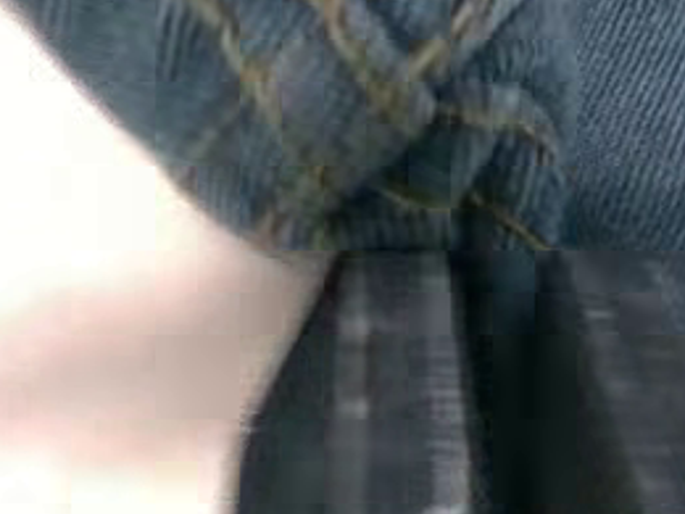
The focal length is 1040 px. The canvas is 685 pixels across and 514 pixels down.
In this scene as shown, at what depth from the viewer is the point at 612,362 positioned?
7.0 cm

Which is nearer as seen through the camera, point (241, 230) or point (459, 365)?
point (459, 365)

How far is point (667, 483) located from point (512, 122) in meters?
0.032

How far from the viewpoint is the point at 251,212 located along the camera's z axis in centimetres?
8.3

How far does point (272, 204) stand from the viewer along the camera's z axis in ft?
0.269

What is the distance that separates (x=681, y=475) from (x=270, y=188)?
0.120 ft

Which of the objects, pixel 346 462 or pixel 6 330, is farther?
pixel 6 330

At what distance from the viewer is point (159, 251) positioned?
0.095 metres

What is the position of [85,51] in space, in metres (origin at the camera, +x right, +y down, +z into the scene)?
(-0.020, -0.016, 0.080)

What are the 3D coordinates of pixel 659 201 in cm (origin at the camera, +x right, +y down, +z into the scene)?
(3.0, -0.5, 9.5)

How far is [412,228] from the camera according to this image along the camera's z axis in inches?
3.25

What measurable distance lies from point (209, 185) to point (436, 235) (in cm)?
1.8

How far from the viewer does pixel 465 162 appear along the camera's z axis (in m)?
0.082

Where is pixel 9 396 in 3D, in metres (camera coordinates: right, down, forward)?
(-0.030, 0.012, 0.098)

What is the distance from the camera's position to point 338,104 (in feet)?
0.253

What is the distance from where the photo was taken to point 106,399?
0.324 ft

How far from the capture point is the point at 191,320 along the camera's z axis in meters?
0.097

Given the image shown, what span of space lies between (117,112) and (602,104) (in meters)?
0.042
